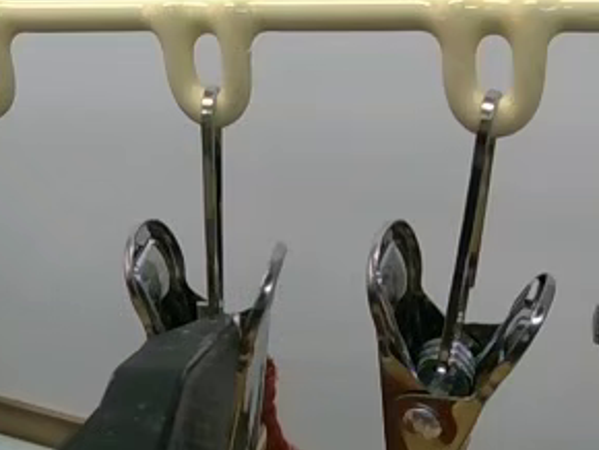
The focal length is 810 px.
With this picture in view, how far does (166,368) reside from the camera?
3.28 inches

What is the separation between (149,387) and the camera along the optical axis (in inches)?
3.17

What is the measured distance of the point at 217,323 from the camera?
0.359 ft

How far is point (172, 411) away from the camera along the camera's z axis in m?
0.076

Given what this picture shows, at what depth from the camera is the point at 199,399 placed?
84 mm

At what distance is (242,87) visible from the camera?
15.2cm

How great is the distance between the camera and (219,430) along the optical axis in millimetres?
91

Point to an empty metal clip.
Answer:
[440,378]

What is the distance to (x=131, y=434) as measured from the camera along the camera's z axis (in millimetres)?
74
